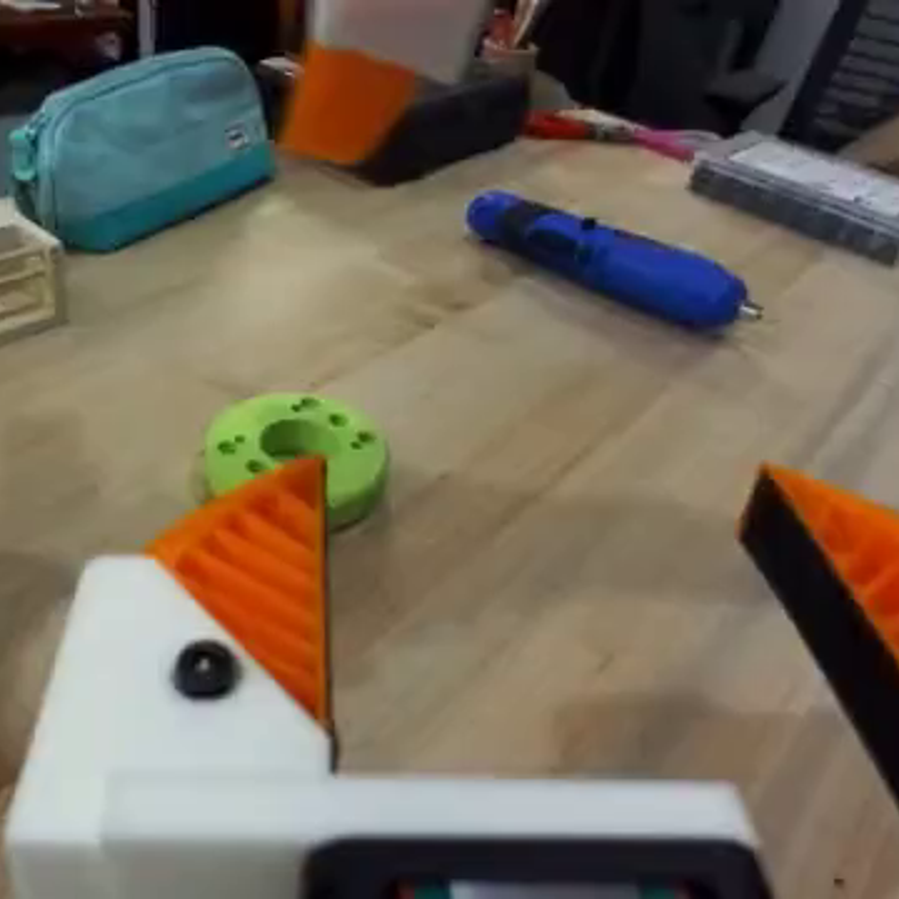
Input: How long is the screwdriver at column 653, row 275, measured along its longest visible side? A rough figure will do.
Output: 22 cm
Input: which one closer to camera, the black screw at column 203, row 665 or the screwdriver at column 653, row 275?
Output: the black screw
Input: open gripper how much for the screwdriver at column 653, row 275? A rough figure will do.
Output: 4 cm
